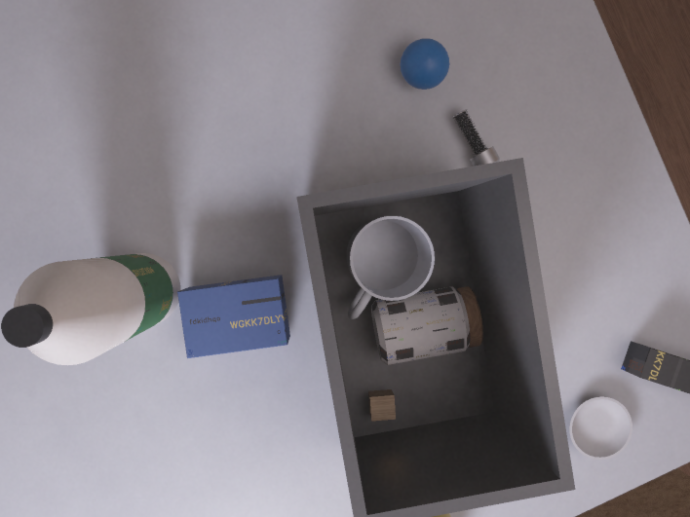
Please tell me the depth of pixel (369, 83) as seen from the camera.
764 millimetres.

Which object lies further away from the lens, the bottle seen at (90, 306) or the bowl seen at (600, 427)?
The bowl.

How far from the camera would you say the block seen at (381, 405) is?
747 millimetres.

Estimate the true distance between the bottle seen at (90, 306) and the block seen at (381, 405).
370 millimetres.

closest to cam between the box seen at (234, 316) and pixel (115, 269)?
Pixel (115, 269).

